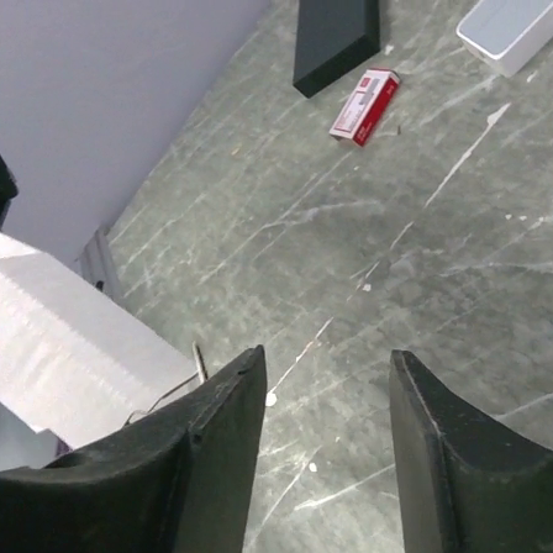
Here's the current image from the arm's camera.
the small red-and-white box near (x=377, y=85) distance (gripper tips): 406 mm
